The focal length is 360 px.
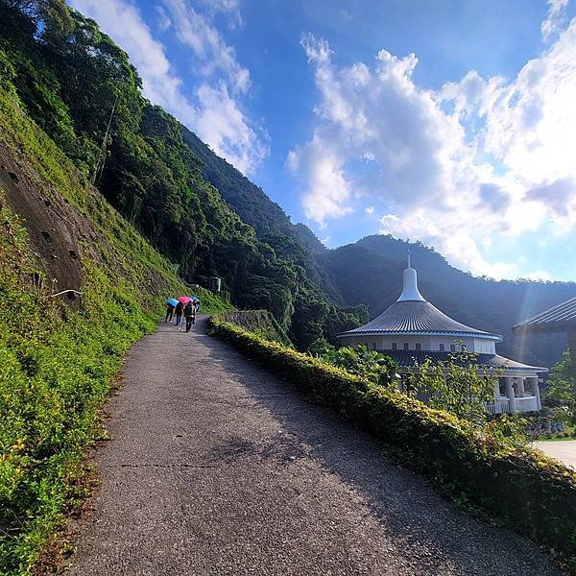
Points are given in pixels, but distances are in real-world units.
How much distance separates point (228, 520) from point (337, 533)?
0.91 meters

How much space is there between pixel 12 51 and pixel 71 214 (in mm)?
13228

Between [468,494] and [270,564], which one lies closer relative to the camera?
[270,564]

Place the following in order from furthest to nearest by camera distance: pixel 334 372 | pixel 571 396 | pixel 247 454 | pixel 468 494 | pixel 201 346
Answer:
pixel 201 346, pixel 334 372, pixel 571 396, pixel 247 454, pixel 468 494

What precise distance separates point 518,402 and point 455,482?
23466 millimetres

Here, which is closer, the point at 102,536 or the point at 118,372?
the point at 102,536

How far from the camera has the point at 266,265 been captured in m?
40.1

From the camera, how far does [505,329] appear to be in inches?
2559

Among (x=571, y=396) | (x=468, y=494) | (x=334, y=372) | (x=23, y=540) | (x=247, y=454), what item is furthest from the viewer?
(x=334, y=372)

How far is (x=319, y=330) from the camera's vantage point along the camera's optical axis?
40219 millimetres

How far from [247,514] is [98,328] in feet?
23.8

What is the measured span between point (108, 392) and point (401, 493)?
16.0 ft

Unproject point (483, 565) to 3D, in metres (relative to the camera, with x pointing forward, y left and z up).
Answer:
(2.71, -1.48, -2.10)

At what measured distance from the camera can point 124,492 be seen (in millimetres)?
3348

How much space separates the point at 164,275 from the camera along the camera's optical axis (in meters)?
23.5

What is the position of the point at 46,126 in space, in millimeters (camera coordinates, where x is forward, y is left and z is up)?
(18438, 12462, 8350)

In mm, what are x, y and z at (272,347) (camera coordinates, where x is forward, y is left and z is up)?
(9609, 426, -1588)

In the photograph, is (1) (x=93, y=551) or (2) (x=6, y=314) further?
(2) (x=6, y=314)

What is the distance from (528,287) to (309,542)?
88.3 m

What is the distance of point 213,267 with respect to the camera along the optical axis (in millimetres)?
37312

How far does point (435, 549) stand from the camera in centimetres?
284

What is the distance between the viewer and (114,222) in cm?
2027

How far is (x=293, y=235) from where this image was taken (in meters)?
78.7
